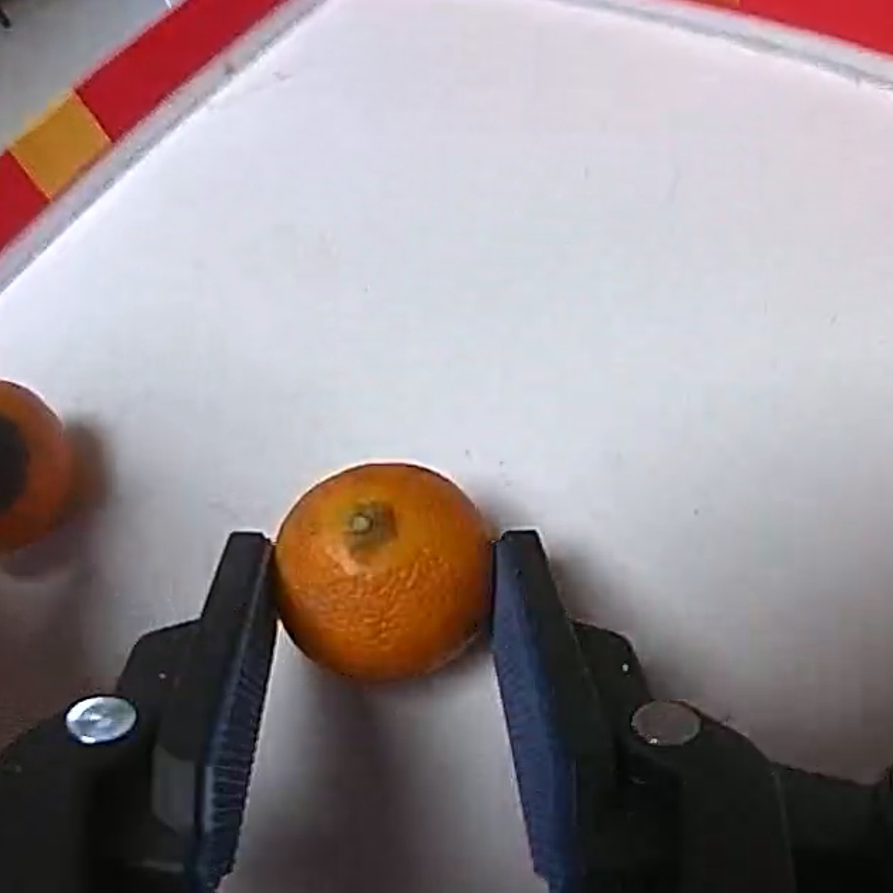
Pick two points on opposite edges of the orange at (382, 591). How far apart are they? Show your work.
Actual size ≈ 3.0 cm
Opposite edges: (382, 463), (382, 680)
Size in pixels = 680 - 463 = 217 px
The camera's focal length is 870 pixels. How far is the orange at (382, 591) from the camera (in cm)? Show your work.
Depth = focal length * actual size / size in pixels = 870 * 3.0 / 217 = 12.0 cm
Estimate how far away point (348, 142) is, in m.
0.21
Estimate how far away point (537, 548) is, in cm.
11.1
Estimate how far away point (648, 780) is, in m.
0.07
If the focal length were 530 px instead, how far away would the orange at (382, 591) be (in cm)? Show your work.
Depth = focal length * actual size / size in pixels = 530 * 3.0 / 217 = 7.3 cm
